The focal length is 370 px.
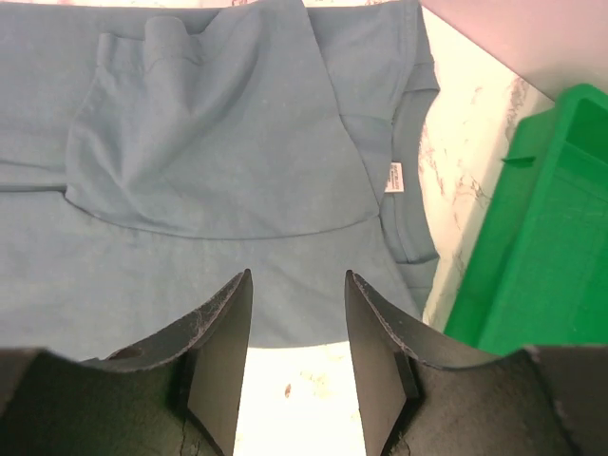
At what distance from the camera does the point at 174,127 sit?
27.2 centimetres

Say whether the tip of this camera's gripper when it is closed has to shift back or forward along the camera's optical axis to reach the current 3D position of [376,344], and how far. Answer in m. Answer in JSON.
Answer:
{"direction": "back", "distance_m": 0.061}

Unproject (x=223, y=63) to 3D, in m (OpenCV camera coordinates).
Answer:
(-0.059, -0.124, 0.277)

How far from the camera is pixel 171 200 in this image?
0.907 ft

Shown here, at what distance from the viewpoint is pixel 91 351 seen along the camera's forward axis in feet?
0.891

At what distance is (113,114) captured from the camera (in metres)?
0.262

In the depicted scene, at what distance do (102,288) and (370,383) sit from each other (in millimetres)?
240

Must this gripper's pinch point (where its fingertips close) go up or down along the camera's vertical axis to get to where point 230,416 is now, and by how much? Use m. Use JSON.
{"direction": "down", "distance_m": 0.032}

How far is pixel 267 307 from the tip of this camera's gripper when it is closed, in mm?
160

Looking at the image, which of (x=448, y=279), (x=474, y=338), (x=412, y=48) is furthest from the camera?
(x=448, y=279)

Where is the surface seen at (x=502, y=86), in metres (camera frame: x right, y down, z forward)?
(0.183, -0.130, 0.337)

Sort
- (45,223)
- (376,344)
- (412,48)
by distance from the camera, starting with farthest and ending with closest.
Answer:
(412,48) → (45,223) → (376,344)

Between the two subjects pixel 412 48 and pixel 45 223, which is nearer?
pixel 45 223

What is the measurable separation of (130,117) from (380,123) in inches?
7.67

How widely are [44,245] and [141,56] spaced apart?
150 millimetres

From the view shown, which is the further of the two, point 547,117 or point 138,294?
point 547,117

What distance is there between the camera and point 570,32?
27.5 centimetres

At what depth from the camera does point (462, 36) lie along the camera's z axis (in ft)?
1.061

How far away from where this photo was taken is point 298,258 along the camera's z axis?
0.304 meters

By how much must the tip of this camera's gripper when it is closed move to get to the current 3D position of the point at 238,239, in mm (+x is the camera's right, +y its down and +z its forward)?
(-48, -12, 142)

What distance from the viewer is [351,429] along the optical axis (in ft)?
1.082

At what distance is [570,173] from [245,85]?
323 mm

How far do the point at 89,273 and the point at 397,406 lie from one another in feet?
0.861

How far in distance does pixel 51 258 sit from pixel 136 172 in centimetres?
8.5

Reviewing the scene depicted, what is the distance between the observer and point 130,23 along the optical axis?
0.853 feet

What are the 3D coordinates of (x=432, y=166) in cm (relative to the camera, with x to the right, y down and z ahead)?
(11.5, -5.5, 32.7)

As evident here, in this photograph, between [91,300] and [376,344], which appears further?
[91,300]
